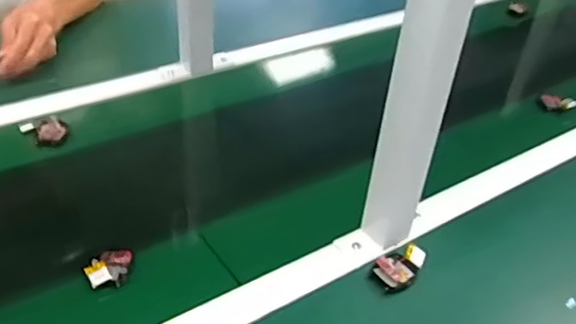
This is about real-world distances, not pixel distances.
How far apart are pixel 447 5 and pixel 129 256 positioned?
37.8cm

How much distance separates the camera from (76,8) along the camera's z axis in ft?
3.165

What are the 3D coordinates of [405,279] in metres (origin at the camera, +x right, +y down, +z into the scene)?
(0.118, 0.118, 0.582)

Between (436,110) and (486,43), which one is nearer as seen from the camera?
(436,110)

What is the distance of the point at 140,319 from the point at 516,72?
45.30 inches

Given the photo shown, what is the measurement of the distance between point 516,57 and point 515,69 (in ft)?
0.095

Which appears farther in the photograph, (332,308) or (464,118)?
(464,118)

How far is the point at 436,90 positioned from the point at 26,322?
16.87 inches

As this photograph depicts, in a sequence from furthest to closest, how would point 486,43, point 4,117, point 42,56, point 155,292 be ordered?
point 486,43 → point 42,56 → point 4,117 → point 155,292

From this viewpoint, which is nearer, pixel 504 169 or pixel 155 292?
pixel 155 292

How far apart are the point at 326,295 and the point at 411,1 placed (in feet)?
0.931

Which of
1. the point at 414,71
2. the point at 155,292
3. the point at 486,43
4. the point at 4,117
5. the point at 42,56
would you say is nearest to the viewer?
the point at 414,71

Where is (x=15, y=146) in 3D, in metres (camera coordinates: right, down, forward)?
(-0.343, -0.020, 0.733)

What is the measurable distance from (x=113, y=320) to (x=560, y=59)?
4.366 ft

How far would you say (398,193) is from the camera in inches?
23.11

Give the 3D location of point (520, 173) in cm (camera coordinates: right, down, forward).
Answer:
(33.4, 1.7, 83.5)

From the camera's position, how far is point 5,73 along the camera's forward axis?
0.813m

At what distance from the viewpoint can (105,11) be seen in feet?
3.344

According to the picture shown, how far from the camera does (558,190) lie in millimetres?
741

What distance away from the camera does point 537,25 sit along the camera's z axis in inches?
53.09

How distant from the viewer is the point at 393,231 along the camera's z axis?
0.612 metres

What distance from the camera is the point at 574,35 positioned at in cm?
139.2

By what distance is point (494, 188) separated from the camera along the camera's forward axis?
0.849 metres
